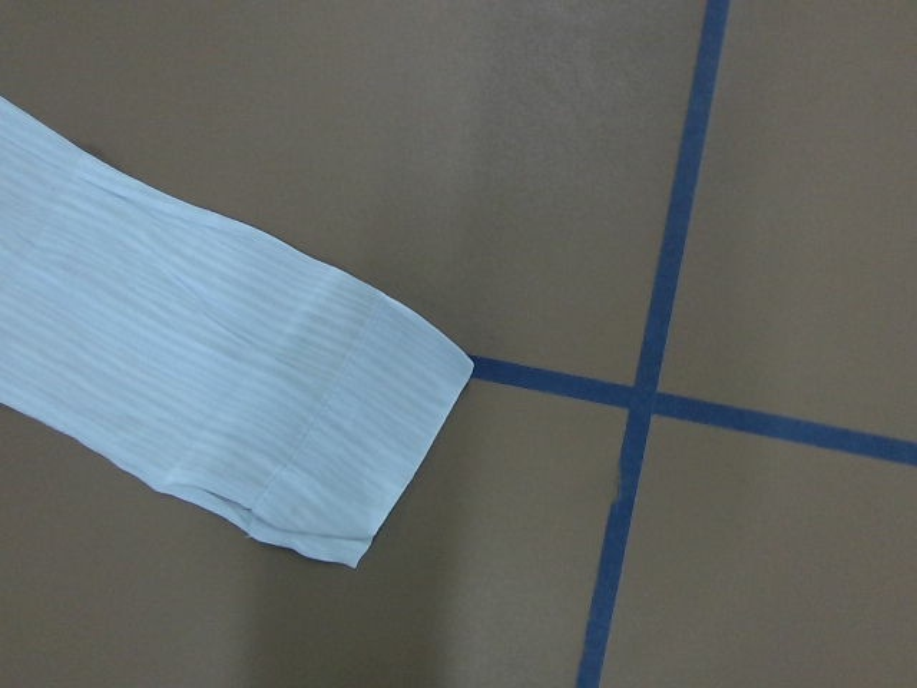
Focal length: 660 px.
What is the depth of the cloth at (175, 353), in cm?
29.5
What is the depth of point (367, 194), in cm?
29.6
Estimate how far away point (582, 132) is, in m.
0.293
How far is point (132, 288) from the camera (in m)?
0.298
